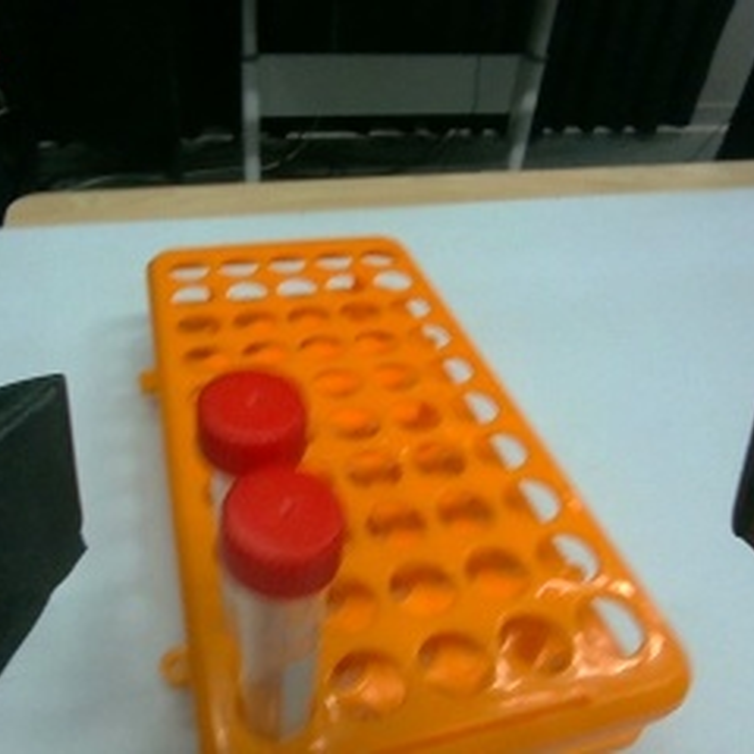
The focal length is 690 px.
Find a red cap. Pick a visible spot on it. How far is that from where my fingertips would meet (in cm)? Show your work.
Where the fingertips would meet: pixel (400, 423), depth: about 11.4 cm
Red cap: pixel (281, 535), depth: about 10.1 cm
Forward = object depth - fingertip depth = 10.1 - 11.4 = -1.3 cm
Right of the fingertips: about -1.9 cm
Down from the fingertips: about 1.6 cm
Distance = sqrt(forward^2 + right^2 + down^2) = sqrt((-1.3)^2 + (-1.9)^2 + 1.6^2) = 2.8 cm
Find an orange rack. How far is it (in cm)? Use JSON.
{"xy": [501, 651], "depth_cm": 17.3}
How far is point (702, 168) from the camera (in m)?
0.646
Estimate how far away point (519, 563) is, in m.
0.195
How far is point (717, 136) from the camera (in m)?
2.550
